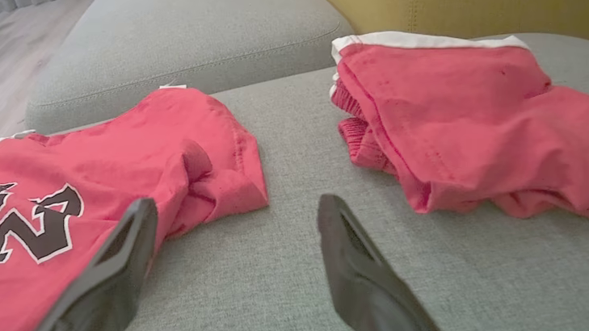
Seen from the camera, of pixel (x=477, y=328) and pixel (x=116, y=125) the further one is pixel (x=116, y=125).
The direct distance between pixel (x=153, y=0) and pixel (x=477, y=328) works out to 83.9 cm.
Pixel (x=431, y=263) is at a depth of 20.9 cm.
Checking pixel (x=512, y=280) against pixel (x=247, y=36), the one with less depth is pixel (x=512, y=280).
